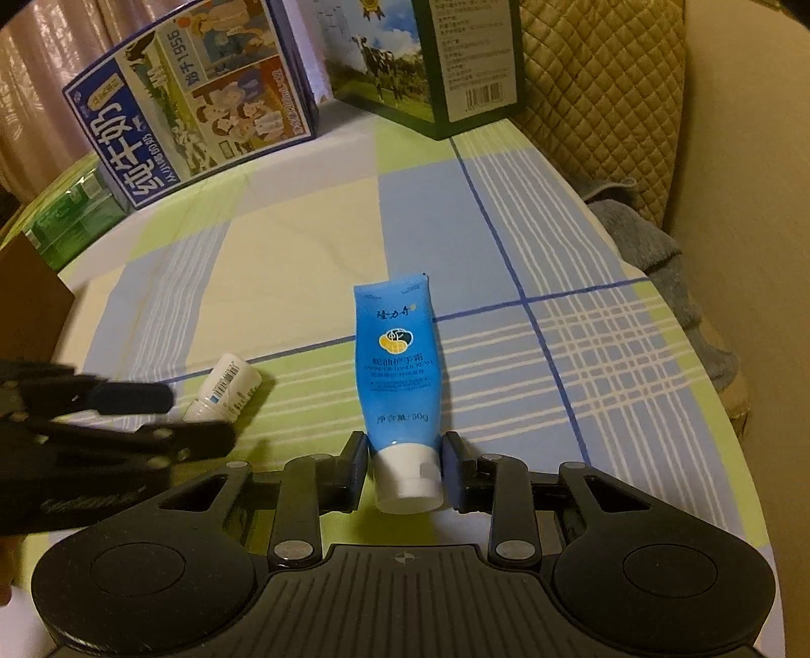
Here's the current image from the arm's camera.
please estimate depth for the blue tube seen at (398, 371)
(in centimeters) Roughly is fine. Approximately 16 centimeters.
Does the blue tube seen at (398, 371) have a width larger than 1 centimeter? Yes.
